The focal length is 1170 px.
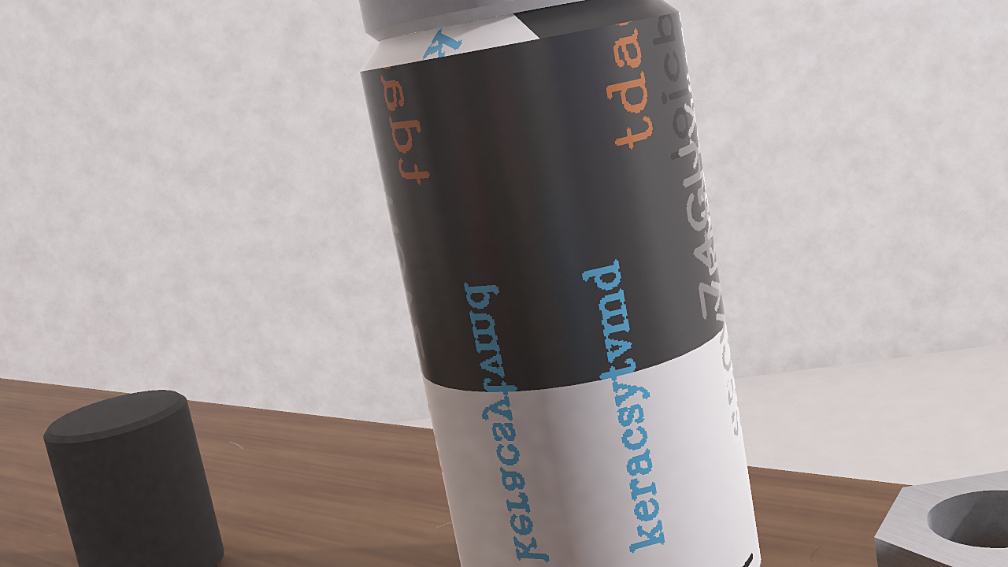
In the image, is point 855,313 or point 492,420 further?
point 855,313

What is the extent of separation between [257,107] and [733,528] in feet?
10.382

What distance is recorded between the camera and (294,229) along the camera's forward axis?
10.910 feet

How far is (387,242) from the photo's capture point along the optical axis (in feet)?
10.810

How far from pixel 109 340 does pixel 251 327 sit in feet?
1.464

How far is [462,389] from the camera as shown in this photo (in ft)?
0.717

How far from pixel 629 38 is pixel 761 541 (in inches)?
4.88

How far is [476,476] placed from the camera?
8.78 inches

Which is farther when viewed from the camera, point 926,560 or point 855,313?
point 855,313

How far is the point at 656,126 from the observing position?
208mm

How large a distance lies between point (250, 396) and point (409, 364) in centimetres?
49.8

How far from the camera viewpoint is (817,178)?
3086mm

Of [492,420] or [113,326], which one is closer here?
[492,420]

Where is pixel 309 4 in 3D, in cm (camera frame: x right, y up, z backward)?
(-52.6, 75.7, -317.3)

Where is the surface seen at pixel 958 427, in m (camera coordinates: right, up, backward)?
(1.018, -0.322, -2.621)

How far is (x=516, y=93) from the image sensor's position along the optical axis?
19.9 centimetres

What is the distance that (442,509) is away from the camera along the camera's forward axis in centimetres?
31.8
